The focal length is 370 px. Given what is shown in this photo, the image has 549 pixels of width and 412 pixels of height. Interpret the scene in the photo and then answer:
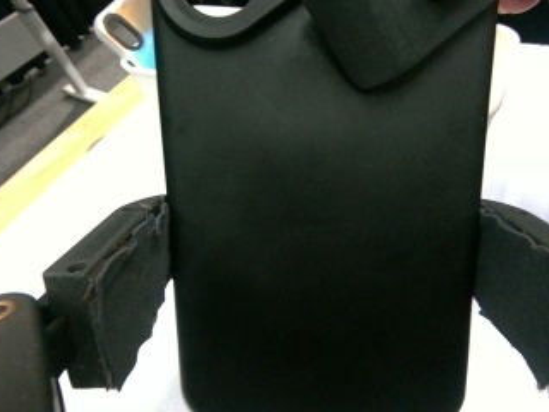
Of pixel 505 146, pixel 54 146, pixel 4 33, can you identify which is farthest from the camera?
pixel 4 33

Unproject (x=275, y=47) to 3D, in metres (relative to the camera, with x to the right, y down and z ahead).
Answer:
(0.000, -0.034, 0.079)

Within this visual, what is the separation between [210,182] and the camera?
0.276 ft

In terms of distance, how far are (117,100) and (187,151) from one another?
46.2 centimetres

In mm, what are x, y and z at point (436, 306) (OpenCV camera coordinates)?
(37, 23, 83)

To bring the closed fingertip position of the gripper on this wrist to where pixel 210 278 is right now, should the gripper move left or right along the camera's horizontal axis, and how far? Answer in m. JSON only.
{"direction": "left", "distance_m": 0.027}

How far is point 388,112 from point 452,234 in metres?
0.030

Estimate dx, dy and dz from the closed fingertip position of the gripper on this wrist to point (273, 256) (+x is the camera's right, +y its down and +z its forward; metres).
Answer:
(-0.012, 0.004, -0.029)

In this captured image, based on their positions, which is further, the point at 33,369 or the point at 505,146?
the point at 505,146

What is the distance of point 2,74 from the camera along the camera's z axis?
4.816 feet

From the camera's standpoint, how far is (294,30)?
7.7cm

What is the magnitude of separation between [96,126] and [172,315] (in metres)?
0.304

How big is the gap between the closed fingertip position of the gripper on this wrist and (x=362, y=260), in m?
0.031

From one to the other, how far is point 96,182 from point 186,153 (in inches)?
12.53

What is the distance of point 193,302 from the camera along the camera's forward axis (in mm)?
87

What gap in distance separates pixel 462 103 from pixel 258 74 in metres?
0.044

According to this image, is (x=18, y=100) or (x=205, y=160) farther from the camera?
(x=18, y=100)

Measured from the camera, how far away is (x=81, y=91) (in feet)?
5.473

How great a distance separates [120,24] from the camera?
294 millimetres

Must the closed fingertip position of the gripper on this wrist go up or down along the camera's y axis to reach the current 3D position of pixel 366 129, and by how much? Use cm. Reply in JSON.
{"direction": "up", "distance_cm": 2.4}

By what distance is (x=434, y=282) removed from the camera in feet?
0.271

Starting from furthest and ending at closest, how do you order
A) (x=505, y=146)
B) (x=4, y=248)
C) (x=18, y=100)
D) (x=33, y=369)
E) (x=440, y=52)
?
(x=18, y=100), (x=4, y=248), (x=505, y=146), (x=440, y=52), (x=33, y=369)

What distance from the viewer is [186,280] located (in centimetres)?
8.7

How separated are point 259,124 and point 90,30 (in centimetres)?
252.5

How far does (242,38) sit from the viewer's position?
0.081 meters

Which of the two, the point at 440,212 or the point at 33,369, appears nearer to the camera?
the point at 33,369

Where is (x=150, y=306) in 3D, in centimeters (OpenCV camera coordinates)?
(-2.7, 2.2, 8.3)
